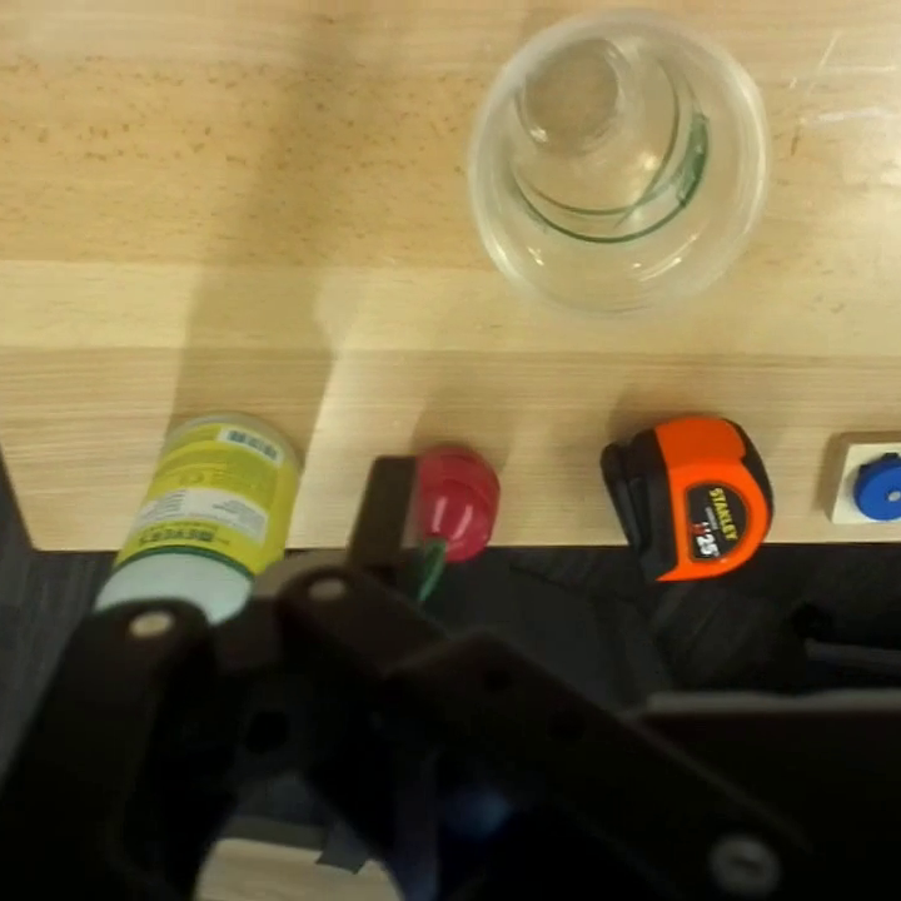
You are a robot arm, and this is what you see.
### Compute the depth of the orange-black tape measure seen at (x=707, y=499) in camera coordinates. Use centimeters.
About 44.9 cm.

### width of the orange-black tape measure seen at (x=707, y=499)? Use centimeters.
About 7.4 cm.

